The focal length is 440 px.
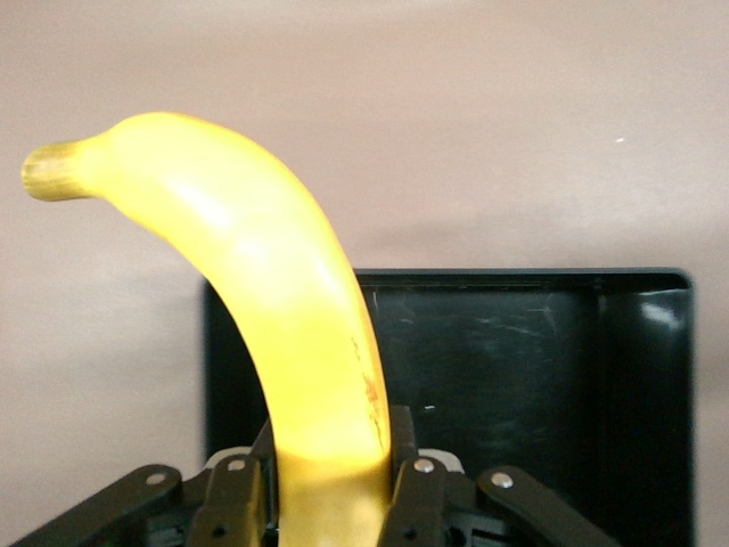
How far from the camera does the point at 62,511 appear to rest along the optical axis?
1.287ft

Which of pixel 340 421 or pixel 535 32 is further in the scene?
pixel 535 32

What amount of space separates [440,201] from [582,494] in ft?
0.919

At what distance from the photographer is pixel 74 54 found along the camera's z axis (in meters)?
0.392

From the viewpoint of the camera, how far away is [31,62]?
39.3 centimetres

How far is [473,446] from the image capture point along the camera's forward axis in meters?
0.378

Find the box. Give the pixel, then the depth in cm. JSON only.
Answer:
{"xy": [524, 365], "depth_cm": 37.8}

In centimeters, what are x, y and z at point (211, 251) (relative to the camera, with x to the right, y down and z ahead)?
(-4.2, -0.7, 11.8)

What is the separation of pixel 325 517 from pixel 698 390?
389 mm

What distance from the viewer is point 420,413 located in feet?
1.246

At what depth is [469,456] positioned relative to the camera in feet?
1.242

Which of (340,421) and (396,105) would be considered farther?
(396,105)

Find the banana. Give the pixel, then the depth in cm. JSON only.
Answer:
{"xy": [285, 295], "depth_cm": 11.8}

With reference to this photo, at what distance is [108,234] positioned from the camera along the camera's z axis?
391 millimetres

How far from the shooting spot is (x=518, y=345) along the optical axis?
0.378 metres

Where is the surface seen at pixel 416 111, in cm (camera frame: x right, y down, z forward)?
(4.2, -14.6, 38.4)

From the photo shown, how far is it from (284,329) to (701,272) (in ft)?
1.322

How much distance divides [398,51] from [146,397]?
37.7 centimetres
